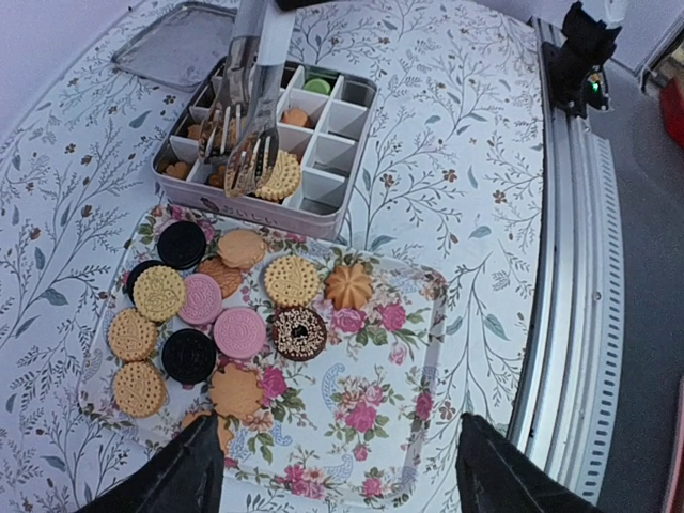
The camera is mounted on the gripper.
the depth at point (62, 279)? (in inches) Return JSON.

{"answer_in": 11.6}

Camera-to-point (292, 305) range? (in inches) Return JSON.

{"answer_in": 11.7}

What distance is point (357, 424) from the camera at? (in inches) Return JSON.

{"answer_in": 10.8}

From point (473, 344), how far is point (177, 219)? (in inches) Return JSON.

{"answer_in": 12.0}

